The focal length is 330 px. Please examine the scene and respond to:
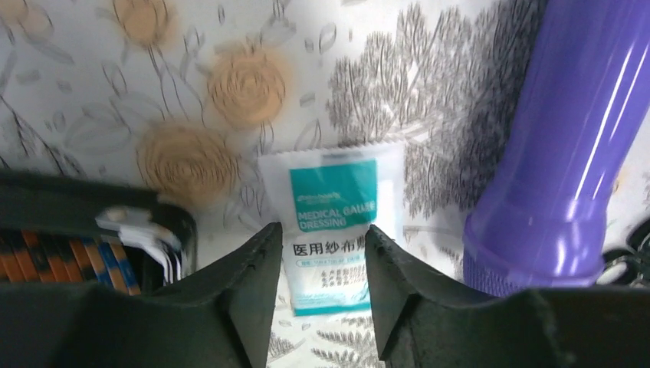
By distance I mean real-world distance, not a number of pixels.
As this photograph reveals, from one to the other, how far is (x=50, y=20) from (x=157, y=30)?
3.2 centimetres

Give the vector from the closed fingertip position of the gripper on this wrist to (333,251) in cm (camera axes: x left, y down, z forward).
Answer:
(-0.6, 1.2, 1.1)

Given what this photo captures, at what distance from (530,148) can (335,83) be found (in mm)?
70

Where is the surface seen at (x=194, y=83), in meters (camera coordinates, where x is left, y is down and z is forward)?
(0.047, -0.037, 0.116)

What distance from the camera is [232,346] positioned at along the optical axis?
0.070 m

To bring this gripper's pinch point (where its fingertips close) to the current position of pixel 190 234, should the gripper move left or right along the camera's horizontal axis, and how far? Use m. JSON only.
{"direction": "left", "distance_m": 0.048}

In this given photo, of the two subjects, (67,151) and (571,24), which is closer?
(571,24)

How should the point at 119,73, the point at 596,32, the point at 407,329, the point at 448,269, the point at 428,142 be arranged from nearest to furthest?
the point at 407,329 → the point at 596,32 → the point at 119,73 → the point at 428,142 → the point at 448,269

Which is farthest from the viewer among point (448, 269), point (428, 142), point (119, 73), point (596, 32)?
point (448, 269)

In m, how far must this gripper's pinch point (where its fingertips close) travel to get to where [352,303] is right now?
0.057

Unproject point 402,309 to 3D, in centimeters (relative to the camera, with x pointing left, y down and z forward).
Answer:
(-1.6, 2.6, 7.0)

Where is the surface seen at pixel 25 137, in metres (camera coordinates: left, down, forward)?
(0.112, -0.019, 0.121)

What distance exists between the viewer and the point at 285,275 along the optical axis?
0.168 meters

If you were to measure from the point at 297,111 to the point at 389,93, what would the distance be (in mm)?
35

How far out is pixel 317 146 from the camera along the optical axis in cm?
13.2

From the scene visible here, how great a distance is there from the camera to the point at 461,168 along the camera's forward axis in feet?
0.467

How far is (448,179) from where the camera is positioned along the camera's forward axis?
0.145 m

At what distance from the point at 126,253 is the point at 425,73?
12.4cm

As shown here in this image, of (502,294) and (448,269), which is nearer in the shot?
(502,294)

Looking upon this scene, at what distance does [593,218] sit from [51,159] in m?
0.199

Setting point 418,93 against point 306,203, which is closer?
point 418,93

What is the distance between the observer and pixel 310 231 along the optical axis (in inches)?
6.04

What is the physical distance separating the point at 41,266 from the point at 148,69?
0.243 feet

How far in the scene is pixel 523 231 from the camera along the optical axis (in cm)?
11.5

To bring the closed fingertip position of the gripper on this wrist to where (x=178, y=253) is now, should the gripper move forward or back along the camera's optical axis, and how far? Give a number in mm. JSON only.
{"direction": "back", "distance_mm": 37}

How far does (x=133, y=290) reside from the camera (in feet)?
0.370

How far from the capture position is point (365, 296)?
178 mm
